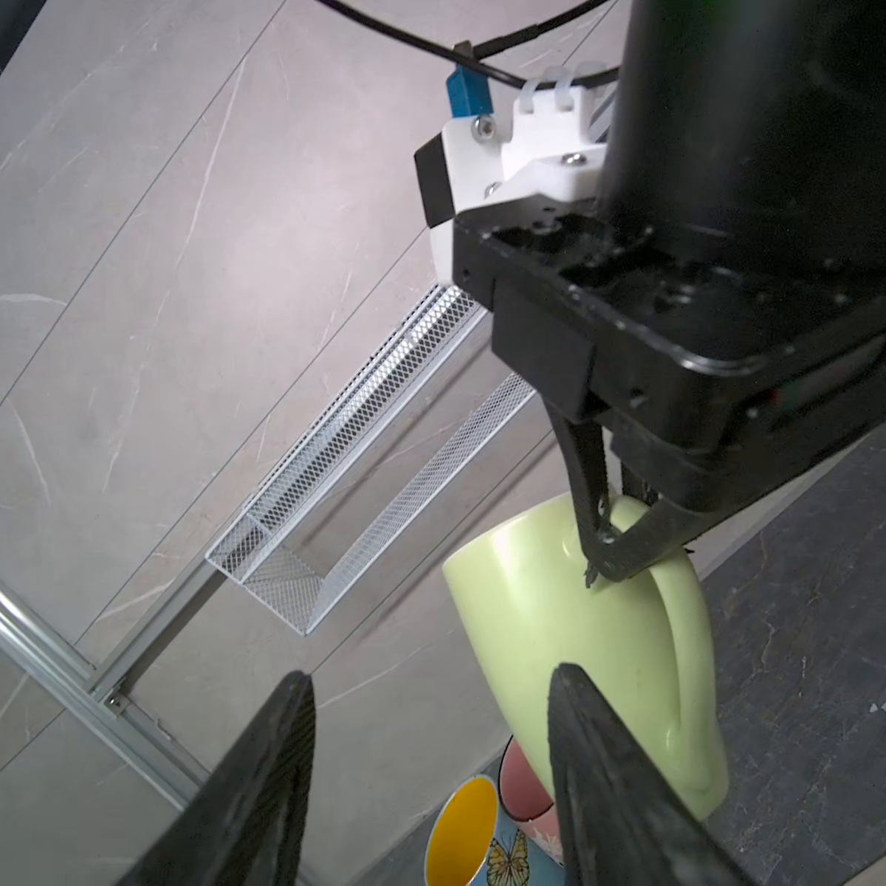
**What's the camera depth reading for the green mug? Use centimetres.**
~15.8cm.

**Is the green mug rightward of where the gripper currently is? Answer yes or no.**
Yes.

